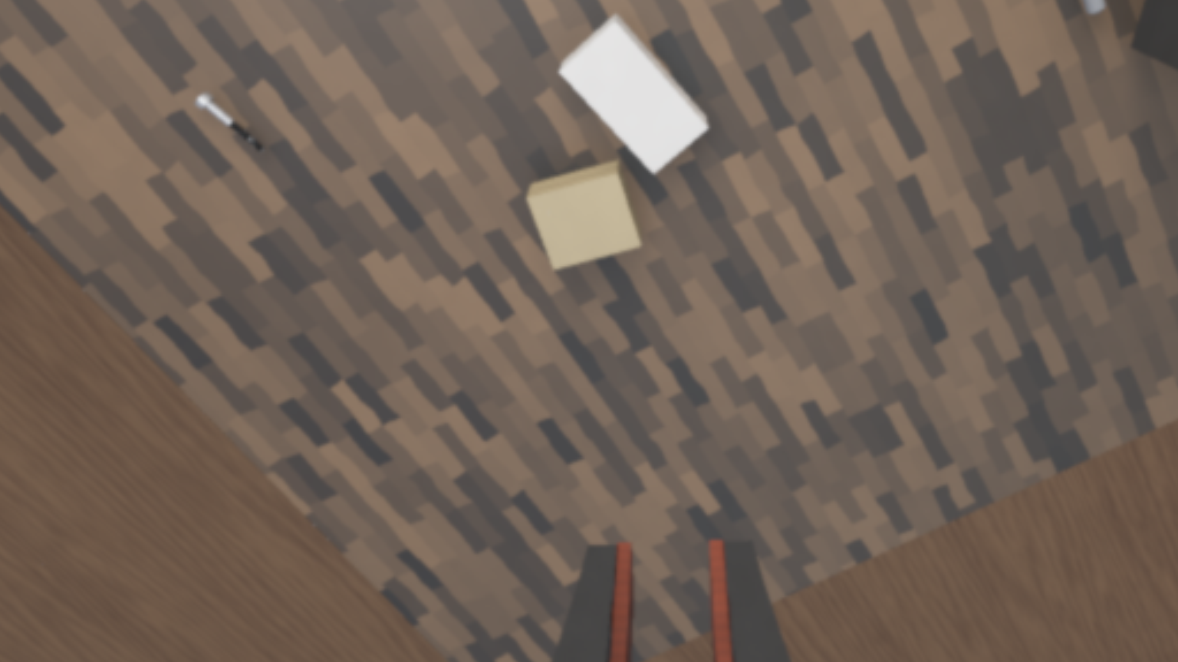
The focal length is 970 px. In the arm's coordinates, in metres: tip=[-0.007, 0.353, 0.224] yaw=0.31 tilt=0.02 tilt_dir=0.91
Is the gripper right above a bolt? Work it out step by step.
Bolt: pixel (226, 120)
Spot straight below the gripper: (656, 118)
Gap right in the picture ≈ -0.185 m
Gap up in the picture ≈ -0.001 m
Picture right, in the arm's axes = (cos(yaw), sin(yaw)) = (cos(0.31), sin(0.31)) = (0.952, 0.305)
Picture up, in the arm's axes = (-sin(yaw), cos(yaw)) = (-0.305, 0.952)
Move = gap right * picture right + gap up * picture up = -0.185 * (0.952, 0.305) + (-0.001) * (-0.305, 0.952) = (-0.176, -0.057) m
New position = tip + move = (-0.007, 0.353) + (-0.176, -0.057) = (-0.183, 0.296) m
Distance to move = sqrt((-0.176)^2 + (-0.057)^2) = 0.185 m
Lined up (within 0.02 m)? 0.185 >= 0.02, so no
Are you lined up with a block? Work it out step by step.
Block: pixel (633, 93)
Spot straight below the gripper: (656, 118)
Gap right in the picture ≈ -0.009 m
Gap up in the picture ≈ 0.011 m
Picture right, in the arm's axes = (cos(yaw), sin(yaw)) = (cos(0.31), sin(0.31)) = (0.952, 0.305)
Picture up, in the arm's axes = (-sin(yaw), cos(yaw)) = (-0.305, 0.952)
Move = gap right * picture right + gap up * picture up = -0.009 * (0.952, 0.305) + 0.011 * (-0.305, 0.952) = (-0.012, 0.008) m
New position = tip + move = (-0.007, 0.353) + (-0.012, 0.008) = (-0.019, 0.361) m
Distance to move = sqrt((-0.012)^2 + 0.008^2) = 0.014 m
Lined up (within 0.02 m)? 0.014 < 0.02, so yes
